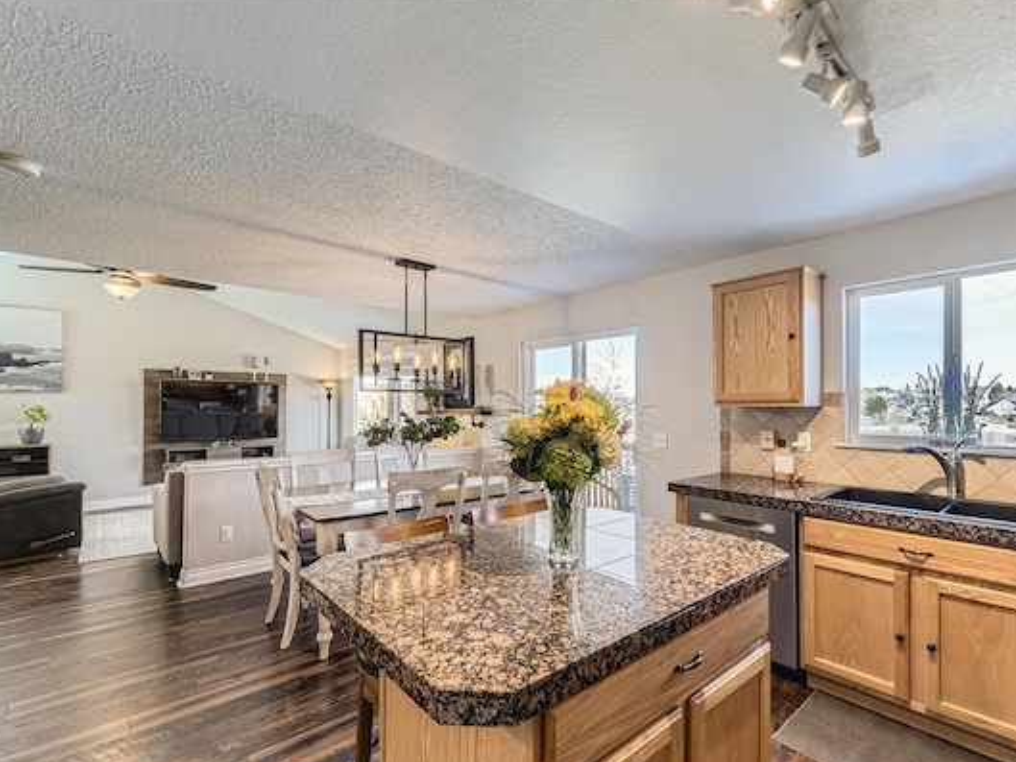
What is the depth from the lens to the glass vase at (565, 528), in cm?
134.8
